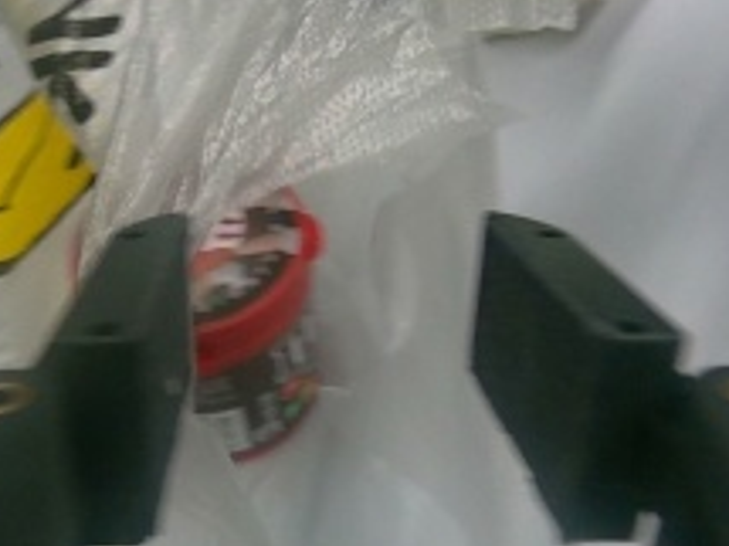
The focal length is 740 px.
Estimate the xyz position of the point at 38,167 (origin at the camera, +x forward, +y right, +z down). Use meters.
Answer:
(0.237, -0.109, -0.035)

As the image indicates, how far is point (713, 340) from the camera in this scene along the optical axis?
26.0 cm

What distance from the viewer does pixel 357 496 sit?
0.222 m

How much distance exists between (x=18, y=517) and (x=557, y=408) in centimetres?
6.0

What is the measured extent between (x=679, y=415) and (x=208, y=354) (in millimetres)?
125

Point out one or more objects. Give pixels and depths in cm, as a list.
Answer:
- red cup (255,320): 18.1 cm

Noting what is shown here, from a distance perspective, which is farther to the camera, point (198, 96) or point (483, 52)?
point (483, 52)

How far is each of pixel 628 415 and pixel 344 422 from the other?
0.537ft

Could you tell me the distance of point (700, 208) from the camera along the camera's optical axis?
0.983ft

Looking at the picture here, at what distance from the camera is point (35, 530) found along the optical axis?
5.5 centimetres

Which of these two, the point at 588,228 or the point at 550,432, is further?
the point at 588,228

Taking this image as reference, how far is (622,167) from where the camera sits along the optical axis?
0.314 m

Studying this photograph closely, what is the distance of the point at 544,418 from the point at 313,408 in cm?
15.5

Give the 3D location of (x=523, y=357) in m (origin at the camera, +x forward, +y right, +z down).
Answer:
(0.097, 0.020, 0.011)

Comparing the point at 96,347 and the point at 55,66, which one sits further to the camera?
the point at 55,66

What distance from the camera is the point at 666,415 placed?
0.081m

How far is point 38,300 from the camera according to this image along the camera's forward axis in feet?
0.730

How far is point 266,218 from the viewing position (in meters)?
0.194
